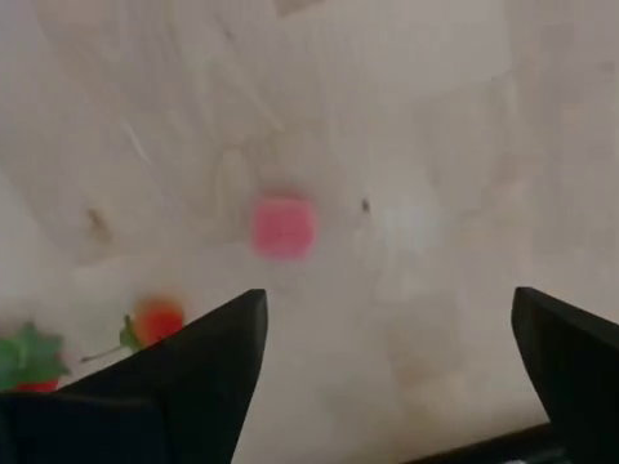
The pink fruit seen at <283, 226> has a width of 1.3 inches.
